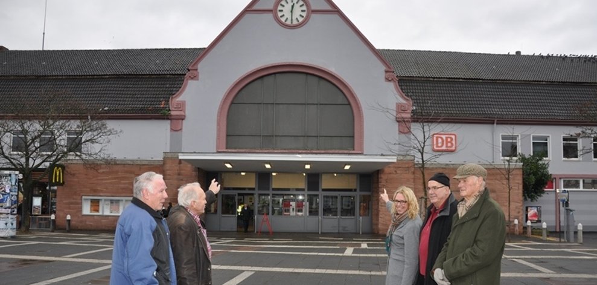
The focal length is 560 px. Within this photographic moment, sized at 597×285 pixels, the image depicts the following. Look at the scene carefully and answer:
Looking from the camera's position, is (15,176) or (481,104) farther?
(481,104)

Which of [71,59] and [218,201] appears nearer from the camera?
[218,201]

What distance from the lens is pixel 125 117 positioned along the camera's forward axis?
30250 mm

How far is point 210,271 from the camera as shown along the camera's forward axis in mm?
6344

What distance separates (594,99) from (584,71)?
522 cm

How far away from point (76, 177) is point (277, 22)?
13321 mm

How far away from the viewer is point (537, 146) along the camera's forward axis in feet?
104

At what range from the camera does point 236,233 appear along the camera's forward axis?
28.3m

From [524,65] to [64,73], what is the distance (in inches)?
1174

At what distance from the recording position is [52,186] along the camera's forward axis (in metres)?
30.8

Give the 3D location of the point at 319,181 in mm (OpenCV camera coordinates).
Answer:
(1125, 2118, 30500)

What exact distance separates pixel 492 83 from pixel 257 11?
14.4 meters

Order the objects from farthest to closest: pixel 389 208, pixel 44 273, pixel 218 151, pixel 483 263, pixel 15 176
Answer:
pixel 218 151 > pixel 15 176 > pixel 44 273 > pixel 389 208 > pixel 483 263

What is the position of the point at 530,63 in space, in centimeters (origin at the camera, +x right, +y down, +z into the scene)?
(1555, -525, 3722)

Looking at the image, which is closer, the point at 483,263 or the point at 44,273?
the point at 483,263

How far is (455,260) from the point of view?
5.23 metres

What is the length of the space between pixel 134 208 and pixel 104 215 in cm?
2558

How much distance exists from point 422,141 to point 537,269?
46.3ft

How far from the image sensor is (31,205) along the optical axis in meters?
32.0

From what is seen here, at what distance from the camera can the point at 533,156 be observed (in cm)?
3042

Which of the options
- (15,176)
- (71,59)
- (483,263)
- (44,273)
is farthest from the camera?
(71,59)

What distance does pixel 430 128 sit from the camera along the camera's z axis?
96.3 ft

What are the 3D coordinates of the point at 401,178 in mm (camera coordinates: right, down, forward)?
(5160, 1810, 27812)
